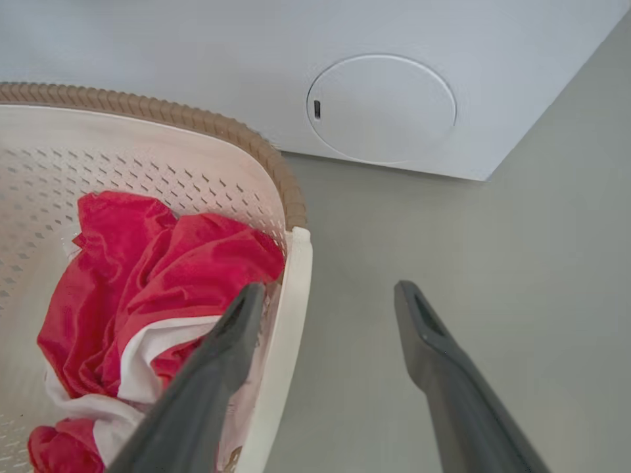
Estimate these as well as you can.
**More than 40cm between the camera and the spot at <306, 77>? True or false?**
False

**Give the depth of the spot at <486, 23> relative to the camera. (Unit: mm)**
193

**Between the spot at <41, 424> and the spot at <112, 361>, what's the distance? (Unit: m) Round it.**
0.11

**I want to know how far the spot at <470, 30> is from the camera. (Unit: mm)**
197

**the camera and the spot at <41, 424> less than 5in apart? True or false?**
False

